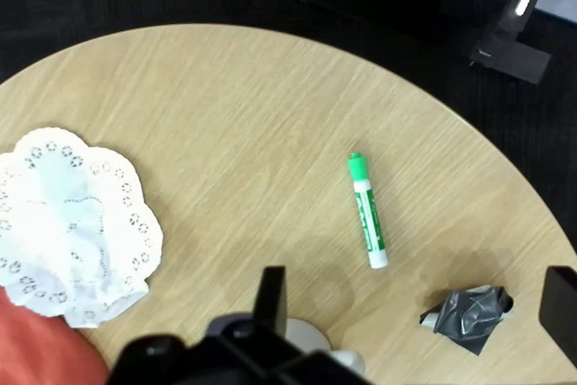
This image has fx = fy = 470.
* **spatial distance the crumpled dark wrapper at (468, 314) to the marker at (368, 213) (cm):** 14.7
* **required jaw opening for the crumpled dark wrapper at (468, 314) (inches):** 2.4
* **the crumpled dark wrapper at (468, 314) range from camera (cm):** 48.6
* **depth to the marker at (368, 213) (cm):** 47.1
